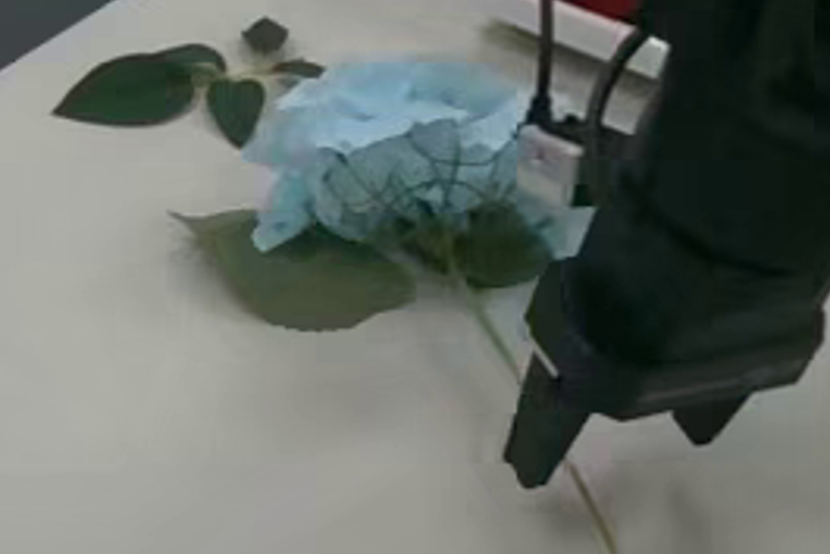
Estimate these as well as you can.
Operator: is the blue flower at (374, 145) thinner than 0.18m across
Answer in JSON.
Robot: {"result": true}
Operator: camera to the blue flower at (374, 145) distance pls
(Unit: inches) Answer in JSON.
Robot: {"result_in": 21.0}
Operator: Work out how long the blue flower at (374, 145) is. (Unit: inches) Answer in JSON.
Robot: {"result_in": 4.7}
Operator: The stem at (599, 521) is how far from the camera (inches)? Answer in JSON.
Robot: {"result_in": 20.8}
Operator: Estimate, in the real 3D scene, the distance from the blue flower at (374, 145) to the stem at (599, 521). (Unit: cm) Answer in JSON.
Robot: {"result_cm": 19.0}
